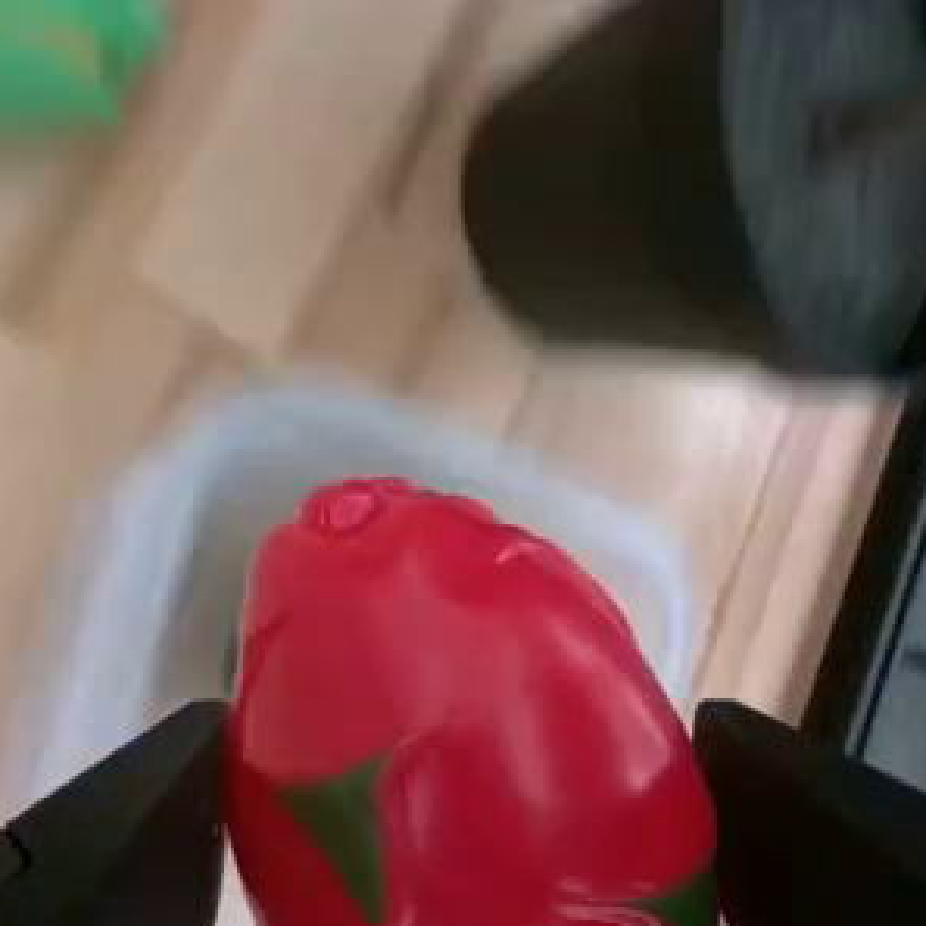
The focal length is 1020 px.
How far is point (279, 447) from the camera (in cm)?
24.6
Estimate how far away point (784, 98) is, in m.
0.199
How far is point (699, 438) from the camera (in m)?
0.333
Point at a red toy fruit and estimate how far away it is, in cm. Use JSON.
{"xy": [472, 805], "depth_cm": 8.2}
